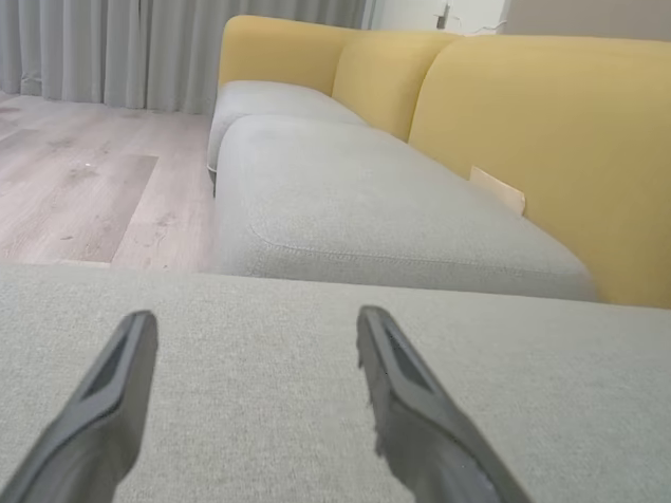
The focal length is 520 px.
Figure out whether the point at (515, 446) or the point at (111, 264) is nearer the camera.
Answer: point at (515, 446)
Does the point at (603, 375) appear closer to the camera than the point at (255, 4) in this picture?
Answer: Yes
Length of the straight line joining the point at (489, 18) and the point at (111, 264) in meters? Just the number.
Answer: 1.60
